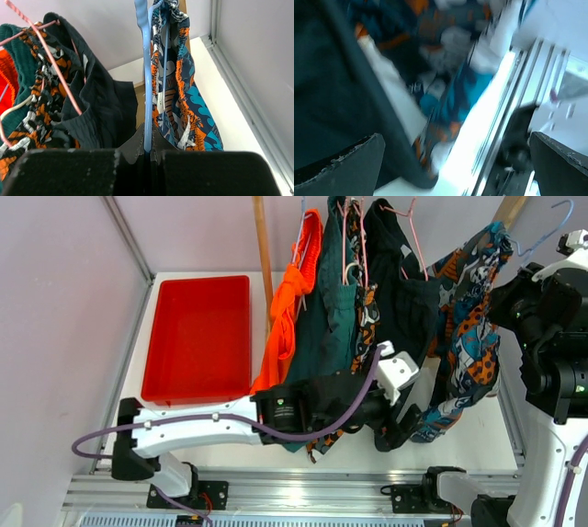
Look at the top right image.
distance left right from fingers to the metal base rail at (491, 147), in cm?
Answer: Right 6.7 centimetres
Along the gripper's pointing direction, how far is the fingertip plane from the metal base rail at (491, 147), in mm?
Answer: 180 millimetres
